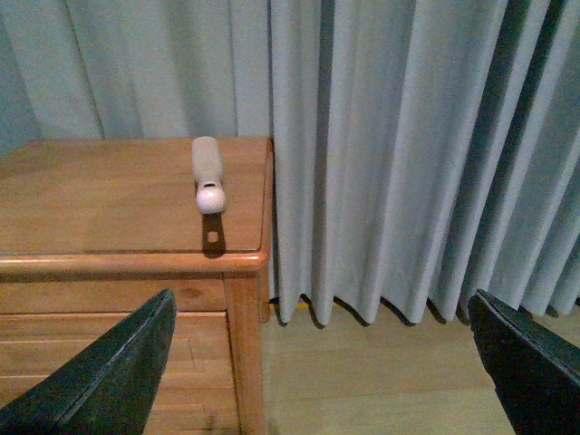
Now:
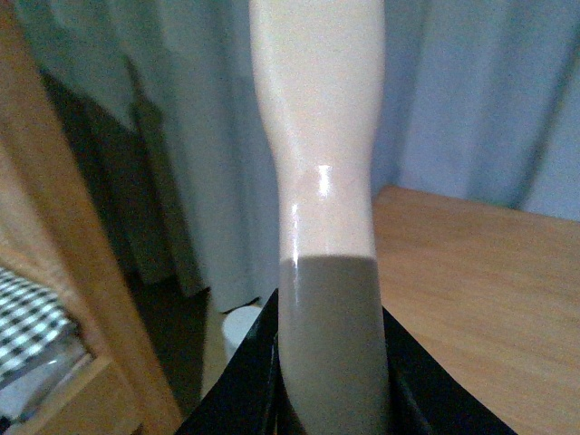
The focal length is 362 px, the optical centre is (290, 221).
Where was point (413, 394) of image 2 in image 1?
on the gripper
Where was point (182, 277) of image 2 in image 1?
hidden
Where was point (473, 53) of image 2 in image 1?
out of view
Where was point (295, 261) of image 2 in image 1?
out of view
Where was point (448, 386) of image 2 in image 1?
on the gripper
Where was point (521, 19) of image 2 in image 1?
out of view
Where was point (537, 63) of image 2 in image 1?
out of view
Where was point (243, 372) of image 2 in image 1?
on the gripper
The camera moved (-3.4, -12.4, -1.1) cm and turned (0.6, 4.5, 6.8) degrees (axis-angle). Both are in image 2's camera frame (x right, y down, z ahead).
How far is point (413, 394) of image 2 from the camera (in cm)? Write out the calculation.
Same point in image 1: it moves with the camera, so can't triangulate
Depth by eye ≈ 6.3 cm
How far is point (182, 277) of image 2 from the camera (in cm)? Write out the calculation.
Same point in image 1: hidden, so can't triangulate
Depth by eye ≈ 89.9 cm
